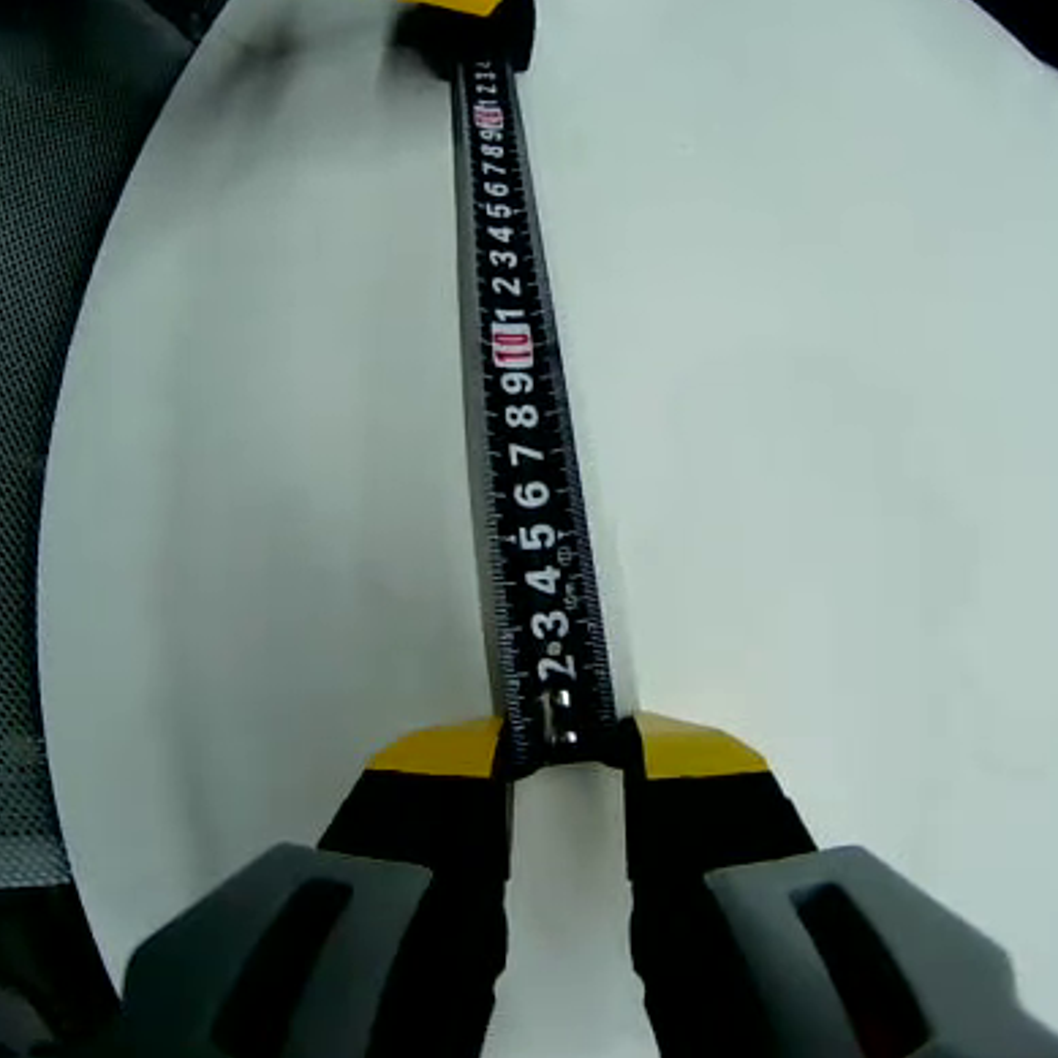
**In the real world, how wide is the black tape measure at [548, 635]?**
0.9 inches

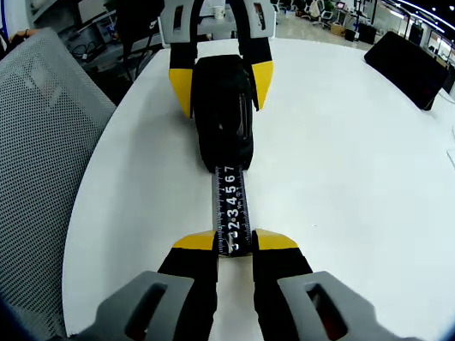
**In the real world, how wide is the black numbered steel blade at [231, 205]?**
0.9 inches

